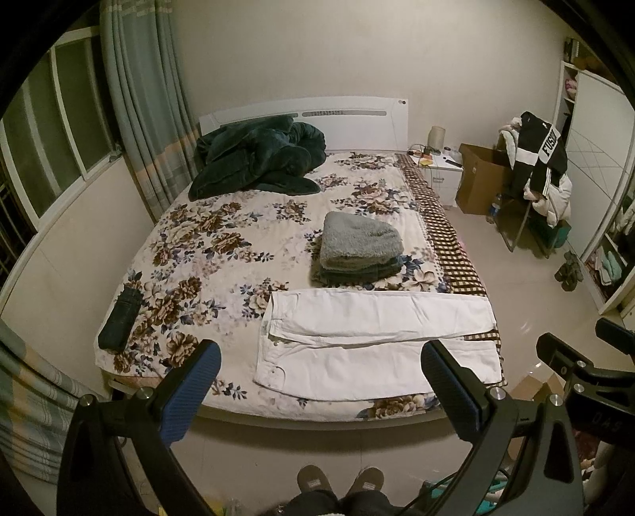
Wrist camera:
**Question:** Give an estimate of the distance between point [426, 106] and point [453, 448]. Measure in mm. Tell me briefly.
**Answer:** Just about 2514 mm.

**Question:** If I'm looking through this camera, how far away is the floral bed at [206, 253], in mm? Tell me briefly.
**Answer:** Maybe 1067 mm.

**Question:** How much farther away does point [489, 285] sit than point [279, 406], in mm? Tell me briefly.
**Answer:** About 838 mm further away.

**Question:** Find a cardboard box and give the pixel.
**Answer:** [476, 178]

